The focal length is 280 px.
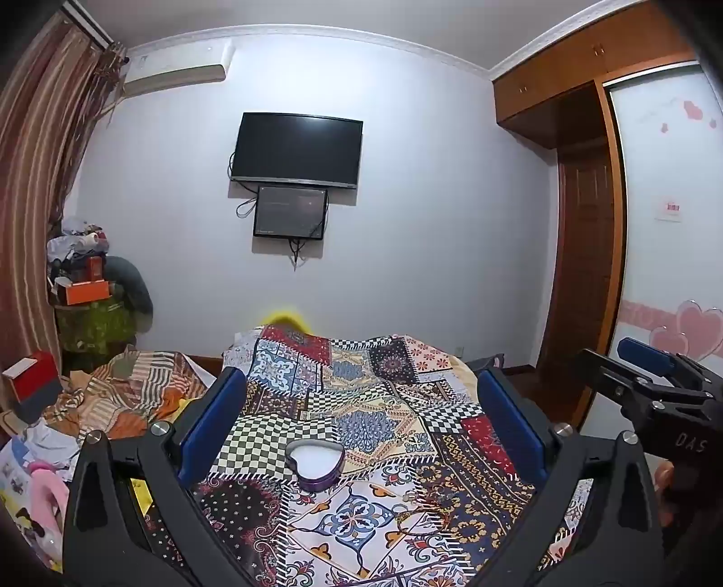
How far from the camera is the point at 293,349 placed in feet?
2.798

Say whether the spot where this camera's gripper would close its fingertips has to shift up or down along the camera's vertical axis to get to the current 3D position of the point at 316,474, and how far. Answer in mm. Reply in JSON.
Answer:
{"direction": "down", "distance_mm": 252}

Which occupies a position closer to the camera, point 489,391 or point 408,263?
point 489,391

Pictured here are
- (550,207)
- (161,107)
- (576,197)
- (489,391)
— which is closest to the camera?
(489,391)

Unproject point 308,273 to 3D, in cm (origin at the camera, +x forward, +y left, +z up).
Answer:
(161.7, 31.4, 10.4)

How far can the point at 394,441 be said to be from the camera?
1.469 feet

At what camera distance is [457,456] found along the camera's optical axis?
16.03 inches

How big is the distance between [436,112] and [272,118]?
3.619 feet

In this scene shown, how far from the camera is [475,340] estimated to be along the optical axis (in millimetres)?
1961

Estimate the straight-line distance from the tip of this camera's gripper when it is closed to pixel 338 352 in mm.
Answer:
894

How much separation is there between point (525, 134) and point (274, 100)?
194.5cm

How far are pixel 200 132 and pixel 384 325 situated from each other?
5.694 ft

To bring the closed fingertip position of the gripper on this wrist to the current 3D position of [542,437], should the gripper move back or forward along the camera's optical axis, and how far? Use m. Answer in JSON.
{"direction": "back", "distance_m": 0.066}

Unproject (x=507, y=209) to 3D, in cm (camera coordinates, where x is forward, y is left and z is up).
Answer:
(183.8, -110.2, 62.0)

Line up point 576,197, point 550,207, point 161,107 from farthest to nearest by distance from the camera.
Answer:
point 550,207
point 576,197
point 161,107

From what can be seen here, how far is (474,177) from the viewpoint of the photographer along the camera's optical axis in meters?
1.742

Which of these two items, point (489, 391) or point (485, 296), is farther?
point (485, 296)

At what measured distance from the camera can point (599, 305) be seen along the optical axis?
1424mm

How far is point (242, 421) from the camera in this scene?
479mm

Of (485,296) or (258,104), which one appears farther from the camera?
(485,296)

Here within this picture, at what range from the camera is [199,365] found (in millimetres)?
959

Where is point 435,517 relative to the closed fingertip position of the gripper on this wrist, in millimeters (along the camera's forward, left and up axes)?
(124, -93, -252)

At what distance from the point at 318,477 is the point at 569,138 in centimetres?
258.0

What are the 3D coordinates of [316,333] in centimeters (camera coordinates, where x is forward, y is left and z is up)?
(168.6, 27.9, -26.4)

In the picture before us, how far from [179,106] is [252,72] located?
1.775 ft

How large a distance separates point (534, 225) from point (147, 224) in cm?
283.2

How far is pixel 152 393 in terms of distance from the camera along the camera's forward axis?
745 mm
